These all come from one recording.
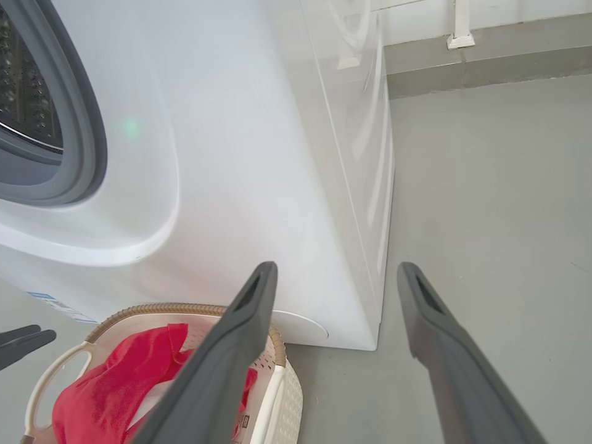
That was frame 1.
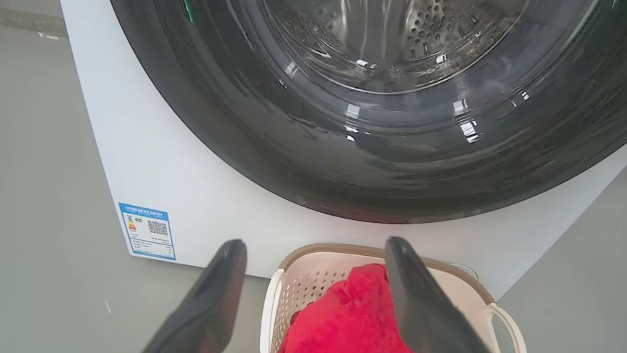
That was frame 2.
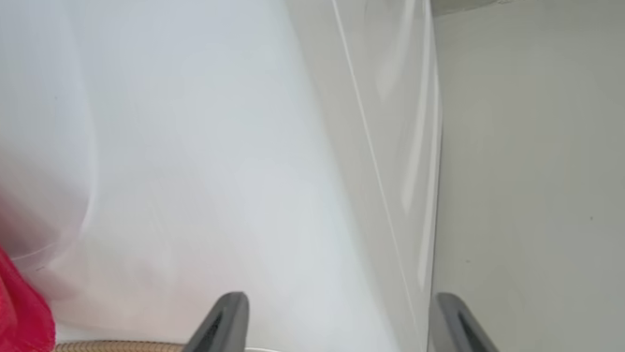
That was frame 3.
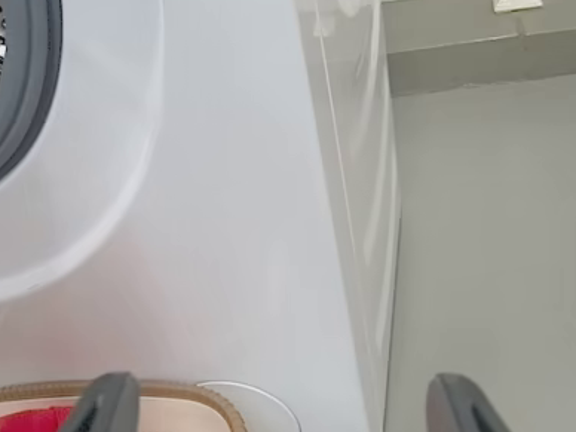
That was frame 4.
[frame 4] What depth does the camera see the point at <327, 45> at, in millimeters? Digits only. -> 466
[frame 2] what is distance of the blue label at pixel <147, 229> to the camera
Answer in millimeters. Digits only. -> 506
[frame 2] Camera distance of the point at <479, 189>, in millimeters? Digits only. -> 370
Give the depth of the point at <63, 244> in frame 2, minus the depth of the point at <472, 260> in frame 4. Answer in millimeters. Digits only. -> -355
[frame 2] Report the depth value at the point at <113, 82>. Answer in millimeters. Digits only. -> 370
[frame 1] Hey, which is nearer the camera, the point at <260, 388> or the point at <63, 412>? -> point at <63, 412>
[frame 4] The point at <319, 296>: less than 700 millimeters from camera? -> Yes.
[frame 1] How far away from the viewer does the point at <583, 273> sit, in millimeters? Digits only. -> 403
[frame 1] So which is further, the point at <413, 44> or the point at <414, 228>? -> point at <413, 44>
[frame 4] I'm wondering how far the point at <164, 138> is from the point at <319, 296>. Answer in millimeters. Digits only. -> 150
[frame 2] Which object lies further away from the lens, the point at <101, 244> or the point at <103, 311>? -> point at <101, 244>
